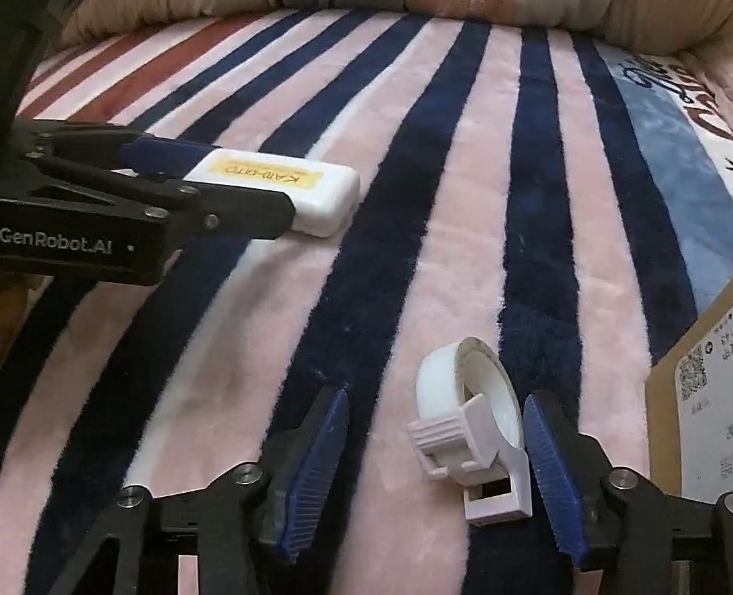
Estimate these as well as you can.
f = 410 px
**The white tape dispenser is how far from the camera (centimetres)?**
Approximately 9.0 centimeters

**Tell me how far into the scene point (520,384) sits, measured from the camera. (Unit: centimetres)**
Approximately 12.6 centimeters

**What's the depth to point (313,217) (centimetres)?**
Approximately 16.4 centimeters

